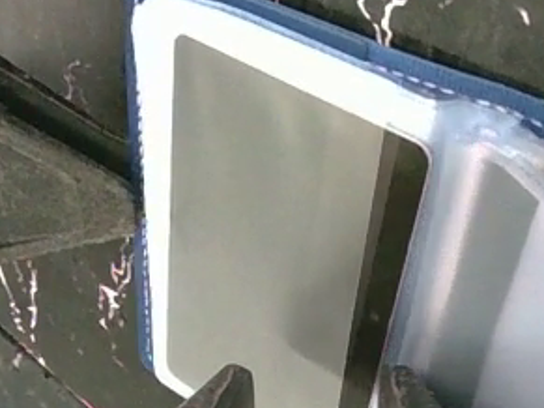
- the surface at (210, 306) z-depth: 0.175 m
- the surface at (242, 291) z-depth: 0.166 m
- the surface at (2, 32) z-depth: 0.215 m
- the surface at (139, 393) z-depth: 0.235 m
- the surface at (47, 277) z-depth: 0.248 m
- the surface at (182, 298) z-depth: 0.179 m
